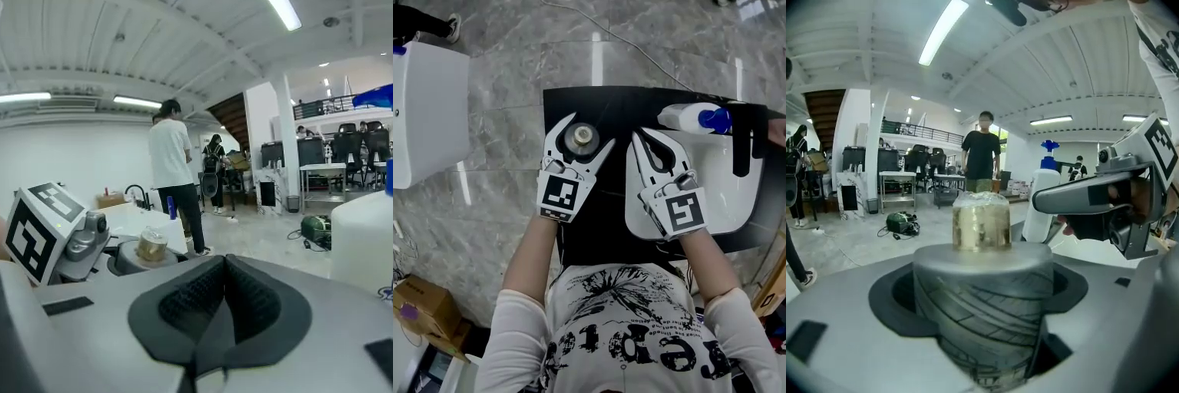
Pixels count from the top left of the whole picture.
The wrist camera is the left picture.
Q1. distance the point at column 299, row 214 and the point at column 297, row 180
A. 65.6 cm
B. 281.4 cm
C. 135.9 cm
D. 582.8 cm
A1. A.

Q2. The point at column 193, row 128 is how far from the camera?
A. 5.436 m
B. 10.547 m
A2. A.

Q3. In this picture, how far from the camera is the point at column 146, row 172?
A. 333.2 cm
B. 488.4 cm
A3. B.

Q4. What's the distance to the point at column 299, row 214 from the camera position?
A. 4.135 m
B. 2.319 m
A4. B.

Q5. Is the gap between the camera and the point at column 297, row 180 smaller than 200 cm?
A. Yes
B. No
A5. B.

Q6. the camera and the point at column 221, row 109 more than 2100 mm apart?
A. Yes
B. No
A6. A.

